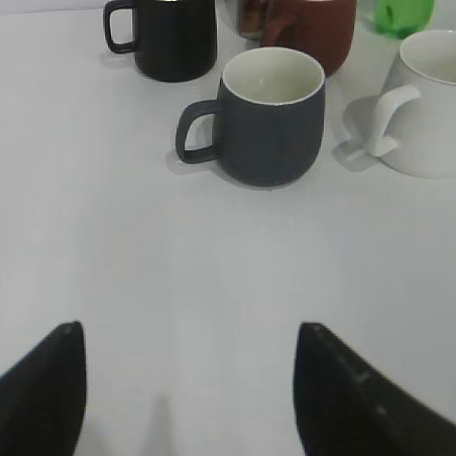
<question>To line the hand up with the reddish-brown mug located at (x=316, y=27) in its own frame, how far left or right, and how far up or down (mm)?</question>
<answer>right 125, up 81</answer>
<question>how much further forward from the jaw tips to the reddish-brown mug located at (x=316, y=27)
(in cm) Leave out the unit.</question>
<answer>40.2</answer>
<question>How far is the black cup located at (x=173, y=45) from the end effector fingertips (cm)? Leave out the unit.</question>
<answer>43.1</answer>
